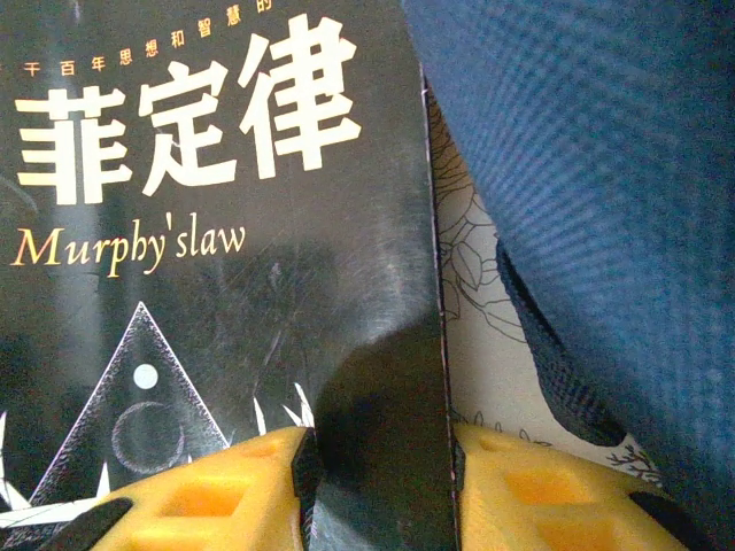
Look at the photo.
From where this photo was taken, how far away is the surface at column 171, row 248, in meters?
0.101 meters
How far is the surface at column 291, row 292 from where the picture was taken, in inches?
3.6 inches
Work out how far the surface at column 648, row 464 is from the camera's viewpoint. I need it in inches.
3.0 inches
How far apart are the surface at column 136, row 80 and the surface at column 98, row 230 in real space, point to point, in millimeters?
36 millimeters
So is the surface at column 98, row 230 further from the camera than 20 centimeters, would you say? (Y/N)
N
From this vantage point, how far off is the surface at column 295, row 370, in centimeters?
9.2 centimeters
